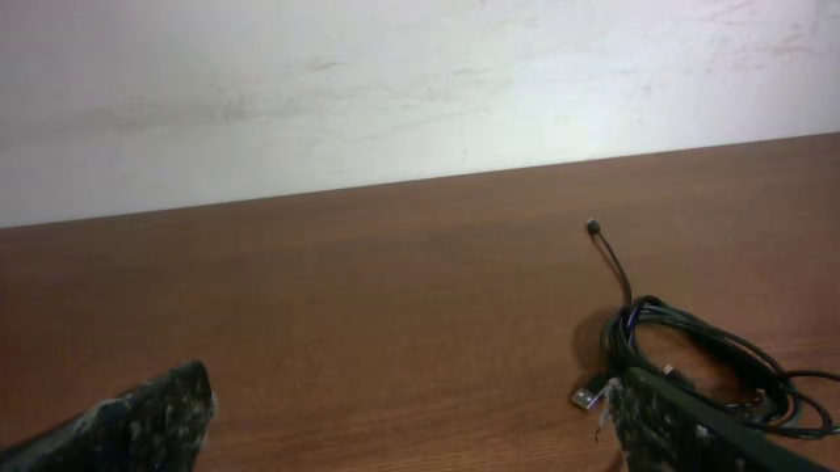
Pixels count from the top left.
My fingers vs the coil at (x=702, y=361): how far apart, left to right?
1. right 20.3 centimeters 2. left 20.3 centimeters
1.
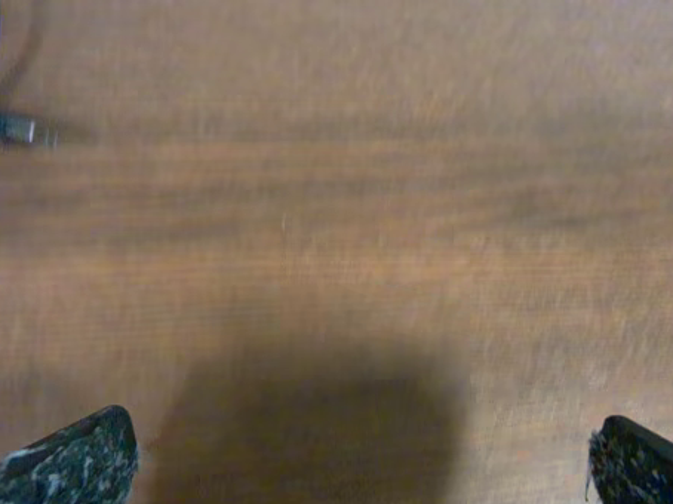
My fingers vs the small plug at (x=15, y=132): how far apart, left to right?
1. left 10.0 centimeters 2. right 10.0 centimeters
1.
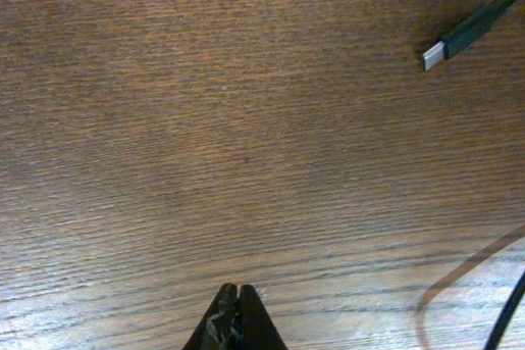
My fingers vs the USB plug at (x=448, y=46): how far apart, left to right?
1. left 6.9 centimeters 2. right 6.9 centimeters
2.
